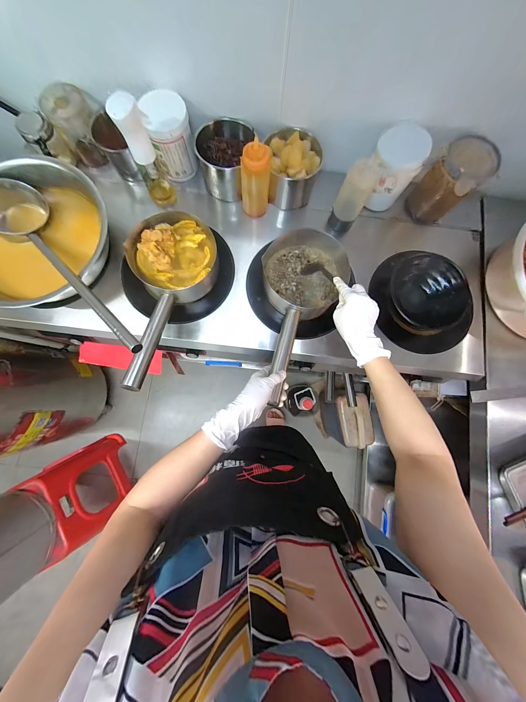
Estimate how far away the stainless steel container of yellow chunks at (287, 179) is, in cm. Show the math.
Opposite edges: (293, 127), (293, 210)
True span ≈ 21.9 cm
Span in the image = 210 − 127 = 83 px
Focal length ≈ 240 px
Distance = focal length × true span / span in the image = 240 × 21.9 / 83 = 63.3 cm
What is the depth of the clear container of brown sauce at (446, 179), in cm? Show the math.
Opposite edges: (406, 213), (494, 143)
True span ≈ 28.9 cm
Span in the image = √((494 − 406)² + (213 − 143)²) = 112 px
Distance = focal length × true span / span in the image = 240 × 28.9 / 112 = 61.9 cm
